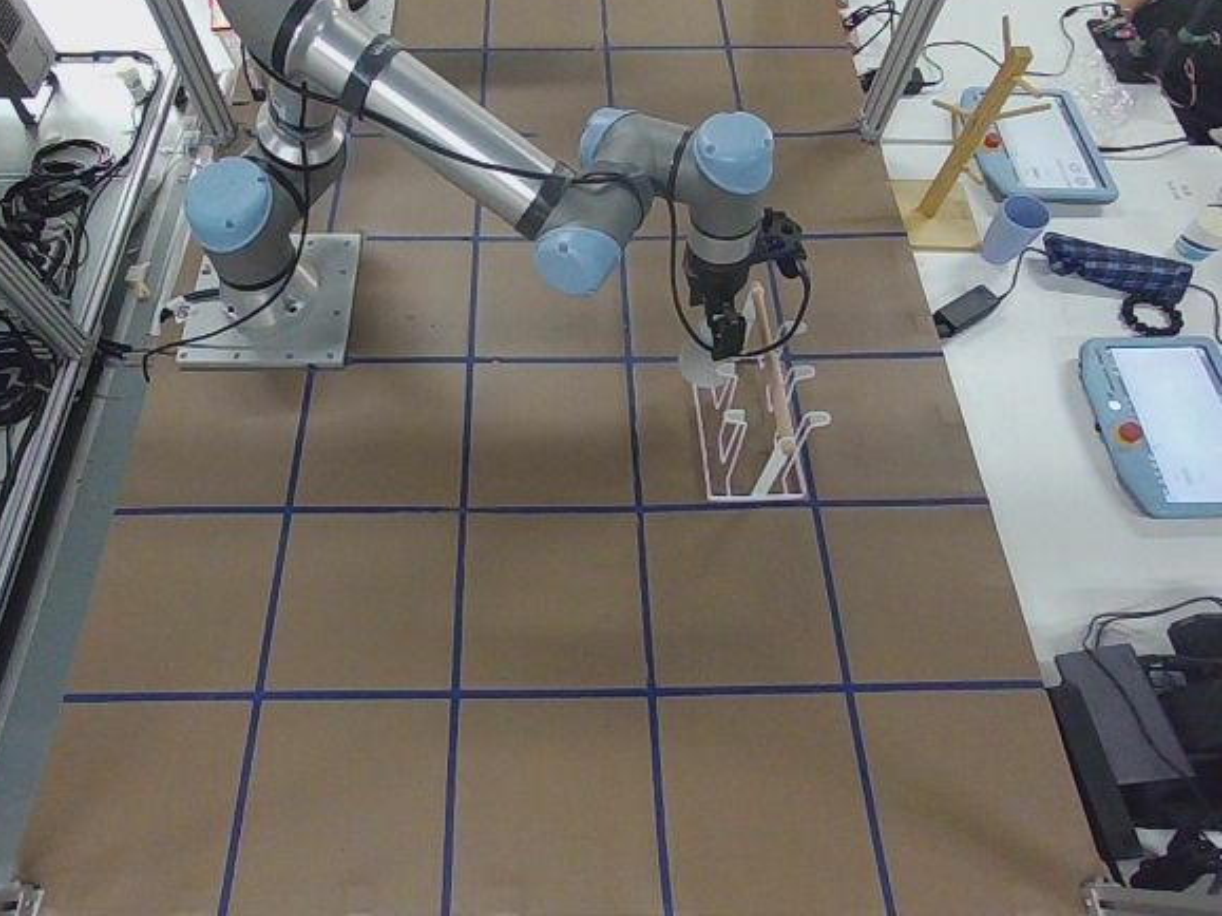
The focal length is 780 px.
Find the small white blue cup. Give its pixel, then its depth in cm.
(1193, 250), 133.1 cm
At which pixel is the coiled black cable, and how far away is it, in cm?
(11, 380), 192.3 cm
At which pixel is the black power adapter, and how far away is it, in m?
(980, 300), 1.296 m
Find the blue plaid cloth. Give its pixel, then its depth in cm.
(1117, 271), 130.5 cm
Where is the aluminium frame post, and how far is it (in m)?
(931, 1), 1.173 m
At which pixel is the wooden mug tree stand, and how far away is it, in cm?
(942, 212), 139.8 cm
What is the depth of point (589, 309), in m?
1.227
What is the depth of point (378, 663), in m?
0.962
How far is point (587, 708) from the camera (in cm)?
93.4
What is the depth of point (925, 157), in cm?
148.7
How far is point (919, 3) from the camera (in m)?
1.187
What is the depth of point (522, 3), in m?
1.616
